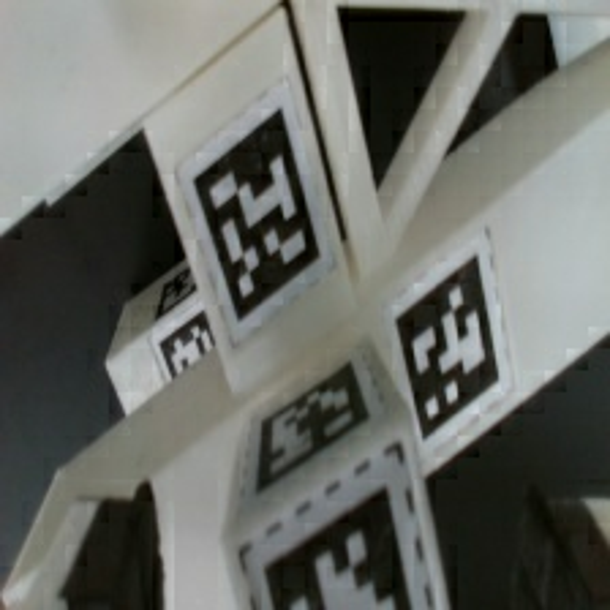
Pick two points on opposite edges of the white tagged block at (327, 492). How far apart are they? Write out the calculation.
True span ≈ 2.8 cm
Endpoints: (241, 510), (420, 474)
Span in pixels = √((420 − 241)² + (510 − 474)²) = 183 px
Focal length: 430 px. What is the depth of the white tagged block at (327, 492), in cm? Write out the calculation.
Distance = focal length × true span ÷ span in pixels = 430 × 2.8 ÷ 183 = 6.6 cm
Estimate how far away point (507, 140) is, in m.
0.111
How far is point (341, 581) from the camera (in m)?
0.067
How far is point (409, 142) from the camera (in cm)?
10.9
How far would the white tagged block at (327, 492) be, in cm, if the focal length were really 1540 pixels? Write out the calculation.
Distance = focal length × true span ÷ span in pixels = 1540 × 2.8 ÷ 183 = 23.6 cm
